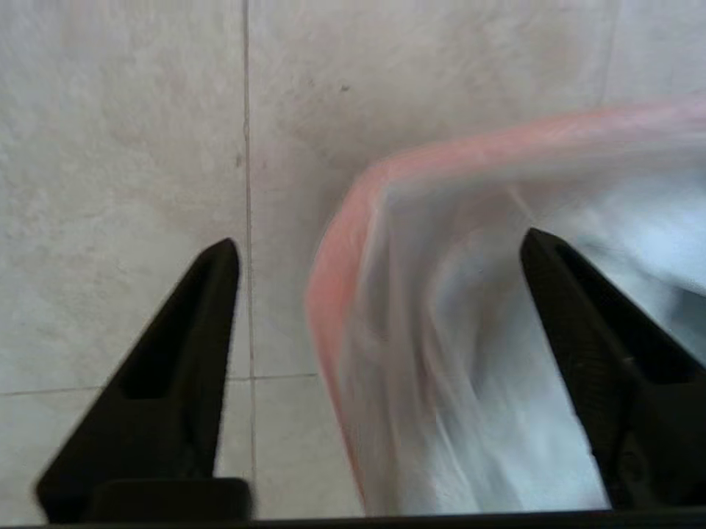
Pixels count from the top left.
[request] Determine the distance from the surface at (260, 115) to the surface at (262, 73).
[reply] ~3 cm
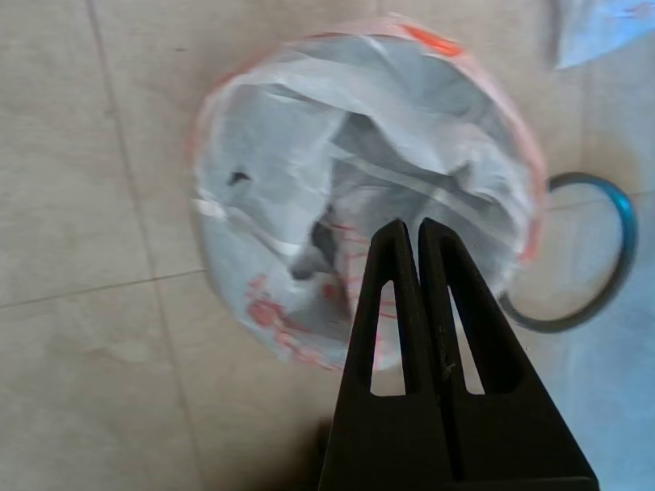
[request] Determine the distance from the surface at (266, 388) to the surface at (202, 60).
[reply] ~43 cm
